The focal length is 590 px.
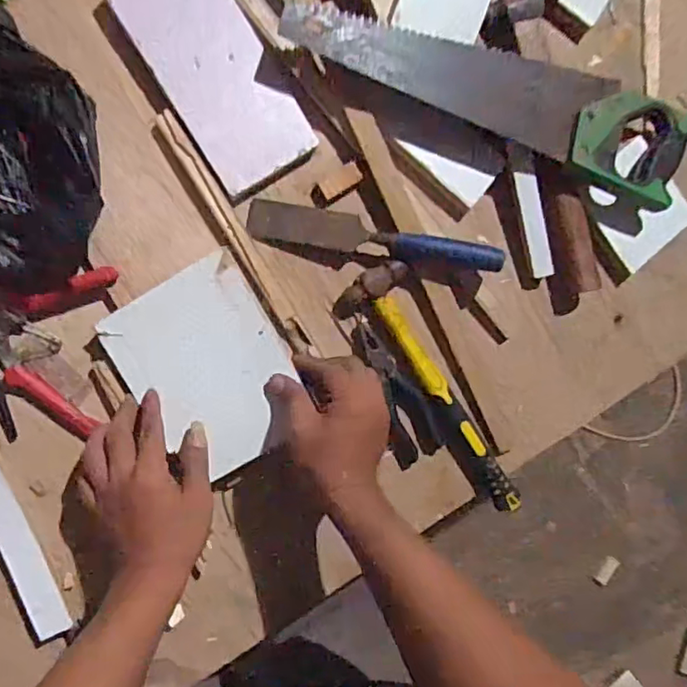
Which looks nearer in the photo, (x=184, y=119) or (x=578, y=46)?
(x=184, y=119)

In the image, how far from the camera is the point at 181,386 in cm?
53.1

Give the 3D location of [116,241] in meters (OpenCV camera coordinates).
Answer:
(-0.209, -0.094, 0.528)

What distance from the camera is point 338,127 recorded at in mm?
579

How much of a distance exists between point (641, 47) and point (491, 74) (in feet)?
0.621

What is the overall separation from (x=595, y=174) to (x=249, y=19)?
1.233 feet

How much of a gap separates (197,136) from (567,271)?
401mm

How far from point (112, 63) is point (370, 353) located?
36.7 centimetres

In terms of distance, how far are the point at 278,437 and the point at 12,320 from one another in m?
0.268

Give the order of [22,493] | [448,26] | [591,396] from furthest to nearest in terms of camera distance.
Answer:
[591,396], [448,26], [22,493]

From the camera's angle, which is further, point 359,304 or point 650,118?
point 650,118

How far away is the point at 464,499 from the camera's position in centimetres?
61.4

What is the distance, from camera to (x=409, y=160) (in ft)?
1.968

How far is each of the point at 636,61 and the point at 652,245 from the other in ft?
0.650

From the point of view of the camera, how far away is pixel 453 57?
1.921ft

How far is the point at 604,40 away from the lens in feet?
2.153

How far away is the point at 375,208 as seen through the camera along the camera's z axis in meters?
0.595

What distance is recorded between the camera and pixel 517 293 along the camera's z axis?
63.1 cm

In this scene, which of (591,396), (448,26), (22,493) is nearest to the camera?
(22,493)

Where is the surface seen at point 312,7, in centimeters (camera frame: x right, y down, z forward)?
(-3.0, -31.0, 55.2)

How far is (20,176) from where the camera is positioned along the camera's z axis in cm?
50.8

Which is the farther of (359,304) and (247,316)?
(359,304)

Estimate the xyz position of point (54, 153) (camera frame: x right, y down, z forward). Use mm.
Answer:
(-257, -169, 509)
